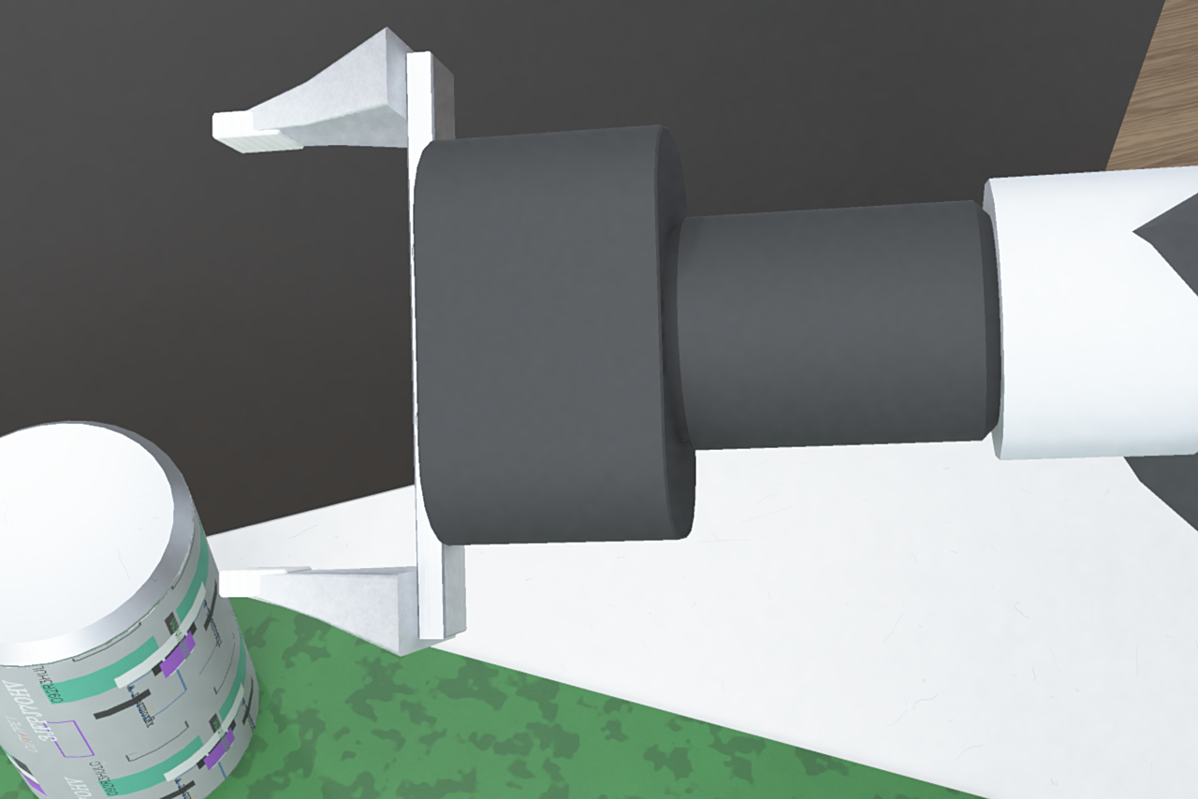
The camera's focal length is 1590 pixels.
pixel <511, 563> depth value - 52.9 cm
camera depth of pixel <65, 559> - 40.0 cm
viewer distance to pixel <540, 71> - 73.6 cm
